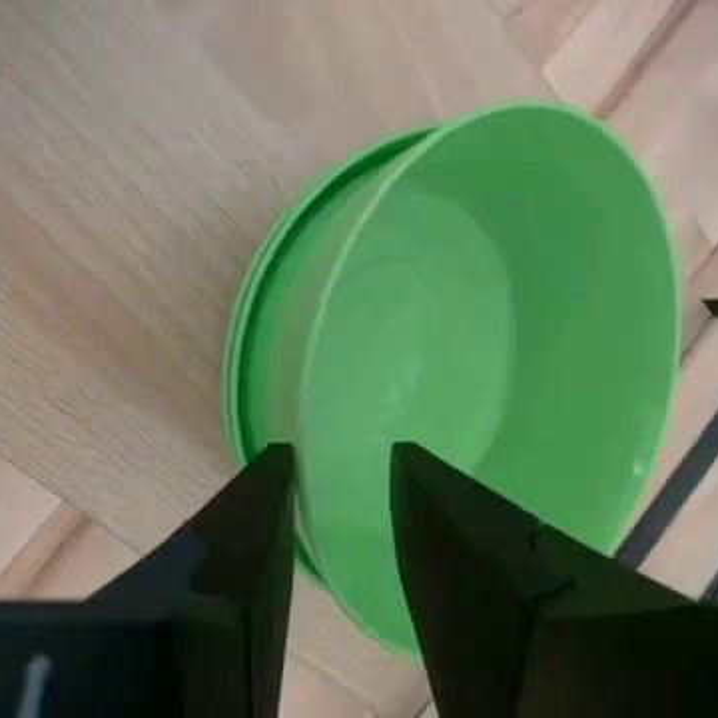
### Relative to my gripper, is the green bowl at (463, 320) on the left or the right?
right

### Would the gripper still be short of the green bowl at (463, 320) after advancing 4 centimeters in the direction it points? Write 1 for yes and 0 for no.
1

